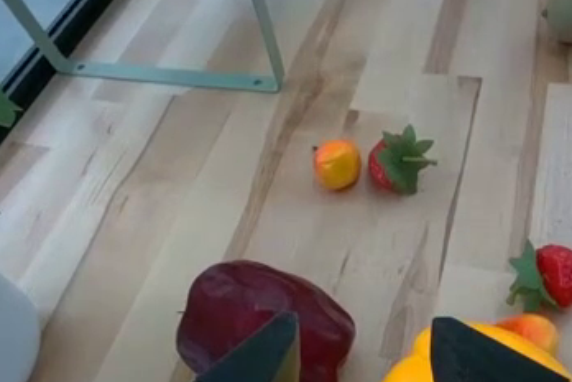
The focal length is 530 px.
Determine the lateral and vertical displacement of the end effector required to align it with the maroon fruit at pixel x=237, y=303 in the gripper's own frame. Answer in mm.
To center the maroon fruit at pixel x=237, y=303 on the tool axis, the gripper moves 47 millimeters left and 52 millimeters down.
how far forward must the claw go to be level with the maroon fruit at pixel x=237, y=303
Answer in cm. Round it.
Something like 12 centimeters.
